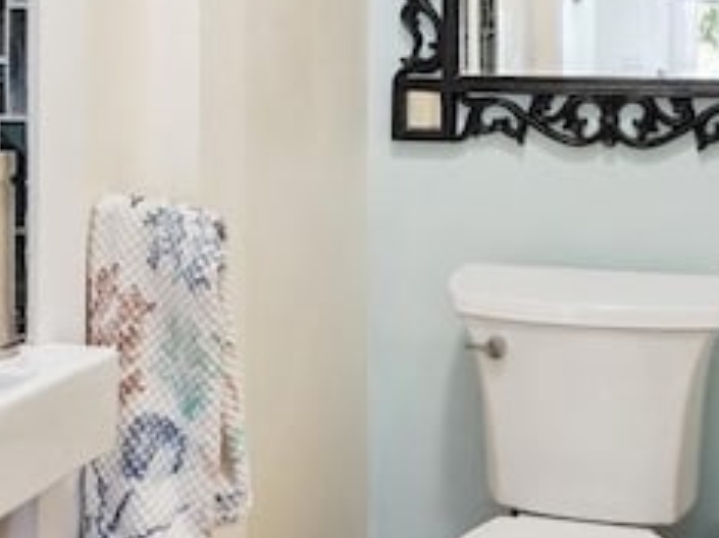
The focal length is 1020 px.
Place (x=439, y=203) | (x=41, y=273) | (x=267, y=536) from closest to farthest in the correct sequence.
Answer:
(x=41, y=273), (x=267, y=536), (x=439, y=203)

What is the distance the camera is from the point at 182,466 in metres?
1.11

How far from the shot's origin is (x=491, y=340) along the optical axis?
1663mm

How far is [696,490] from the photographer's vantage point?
5.59ft

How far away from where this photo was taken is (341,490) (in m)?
1.84

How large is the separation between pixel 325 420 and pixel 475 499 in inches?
15.2

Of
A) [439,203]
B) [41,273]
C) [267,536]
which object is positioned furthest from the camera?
[439,203]

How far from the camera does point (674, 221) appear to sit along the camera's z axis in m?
1.76

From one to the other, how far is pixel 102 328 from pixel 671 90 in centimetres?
107

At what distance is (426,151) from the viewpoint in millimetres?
1870

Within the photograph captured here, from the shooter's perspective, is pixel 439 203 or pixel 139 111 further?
pixel 439 203

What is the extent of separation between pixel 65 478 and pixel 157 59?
0.47 metres

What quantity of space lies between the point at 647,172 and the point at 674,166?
5 centimetres

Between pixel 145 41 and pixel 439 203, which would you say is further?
pixel 439 203

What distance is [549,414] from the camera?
165cm

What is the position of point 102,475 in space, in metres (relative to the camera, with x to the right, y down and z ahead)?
(-0.26, 0.21, 1.11)

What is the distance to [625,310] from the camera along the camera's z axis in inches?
61.8

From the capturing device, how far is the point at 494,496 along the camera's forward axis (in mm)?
1766

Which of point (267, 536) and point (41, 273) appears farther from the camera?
point (267, 536)

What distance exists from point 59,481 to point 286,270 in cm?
58

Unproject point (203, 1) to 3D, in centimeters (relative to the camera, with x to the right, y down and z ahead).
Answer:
(-18, -32, 118)

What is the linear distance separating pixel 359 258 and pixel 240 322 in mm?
558

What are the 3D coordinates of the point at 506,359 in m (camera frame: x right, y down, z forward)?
(0.24, 0.14, 1.66)
